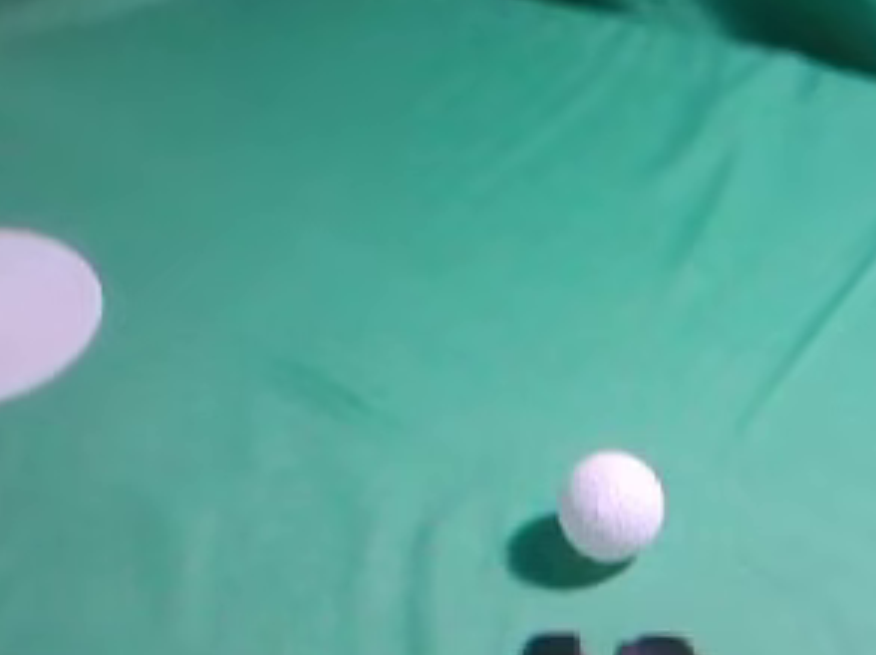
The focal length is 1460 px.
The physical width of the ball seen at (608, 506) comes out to 38 mm.
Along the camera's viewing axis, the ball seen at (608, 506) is 537 mm out.
